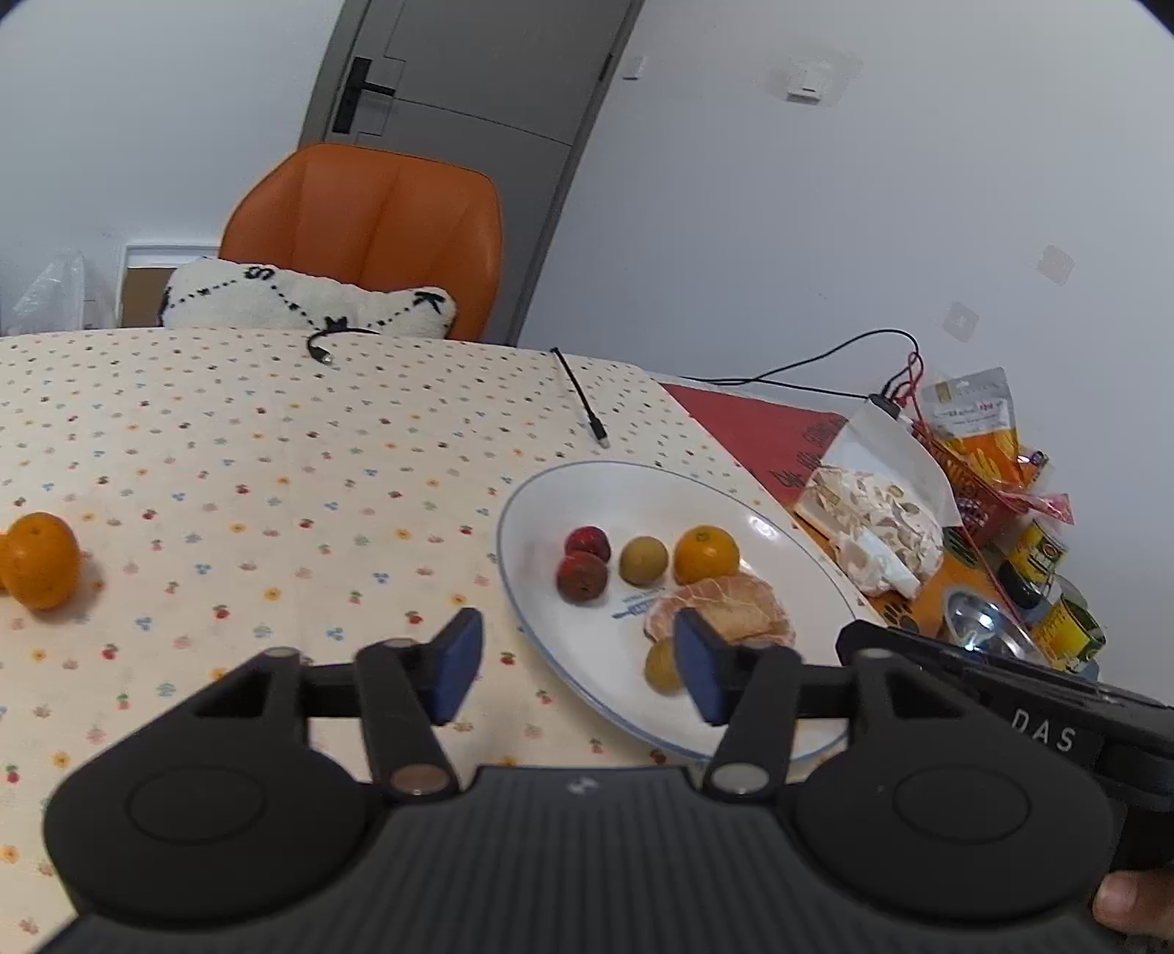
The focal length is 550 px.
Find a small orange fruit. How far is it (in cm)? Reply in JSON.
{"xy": [706, 551], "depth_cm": 29.6}
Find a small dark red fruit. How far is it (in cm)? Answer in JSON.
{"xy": [580, 577], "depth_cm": 26.8}
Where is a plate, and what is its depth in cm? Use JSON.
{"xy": [596, 643], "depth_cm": 25.5}
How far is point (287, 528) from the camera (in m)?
0.25
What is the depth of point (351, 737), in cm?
17.6
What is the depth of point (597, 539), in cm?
28.4
